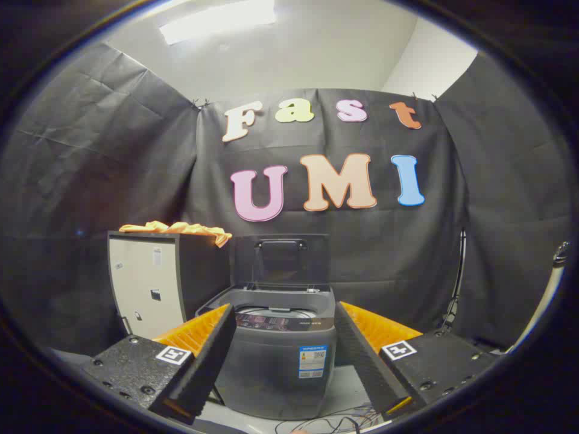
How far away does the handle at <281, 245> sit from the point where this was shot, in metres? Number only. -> 0.673
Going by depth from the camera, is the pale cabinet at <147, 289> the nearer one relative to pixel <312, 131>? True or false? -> True.
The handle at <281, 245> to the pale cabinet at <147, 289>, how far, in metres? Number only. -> 0.471
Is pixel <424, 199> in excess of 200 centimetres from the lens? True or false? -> False.
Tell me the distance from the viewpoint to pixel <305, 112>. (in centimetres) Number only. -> 97.8
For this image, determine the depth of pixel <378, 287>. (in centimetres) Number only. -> 77.5
